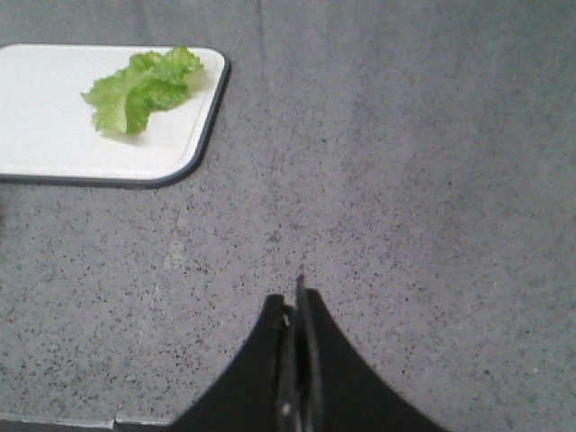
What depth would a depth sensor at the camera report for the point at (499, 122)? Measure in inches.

17.8 in

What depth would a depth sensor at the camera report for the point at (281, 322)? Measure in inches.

3.7 in

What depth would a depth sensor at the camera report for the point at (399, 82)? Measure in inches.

20.0 in

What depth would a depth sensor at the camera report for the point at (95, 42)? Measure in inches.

23.0 in

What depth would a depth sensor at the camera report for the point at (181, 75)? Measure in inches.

18.5 in

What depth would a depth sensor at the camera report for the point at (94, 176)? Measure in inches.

16.0 in

